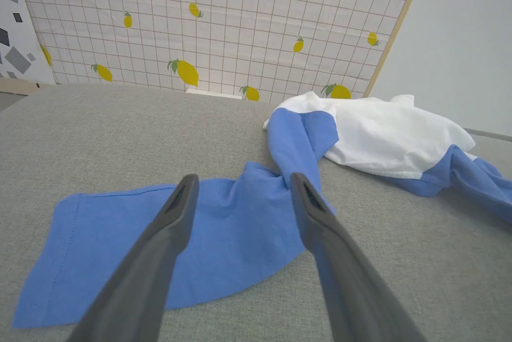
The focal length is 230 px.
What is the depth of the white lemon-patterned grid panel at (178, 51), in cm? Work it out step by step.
True size ≈ 125.4 cm
Edges: (49, 51), (388, 51)
Apparent size = 388 - 49 = 339 px
Distance from the camera = focal length * true size / apparent size = 230 * 125.4 / 339 = 85.1 cm
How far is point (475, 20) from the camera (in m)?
0.81
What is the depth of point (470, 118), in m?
1.06
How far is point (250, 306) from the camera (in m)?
0.16
